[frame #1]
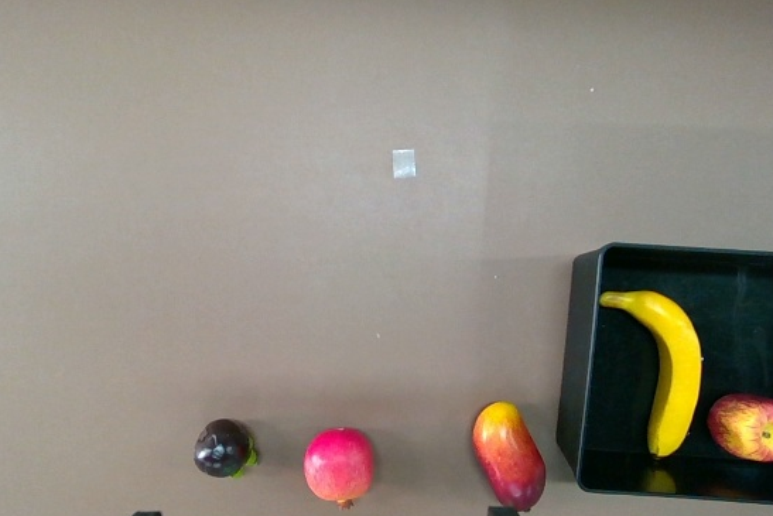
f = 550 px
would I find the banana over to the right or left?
right
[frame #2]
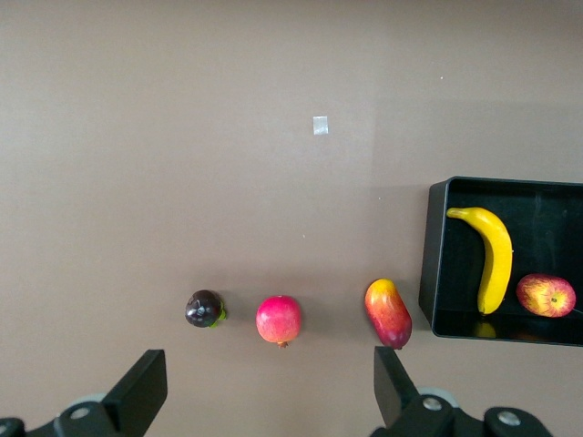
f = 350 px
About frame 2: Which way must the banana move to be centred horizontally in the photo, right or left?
left
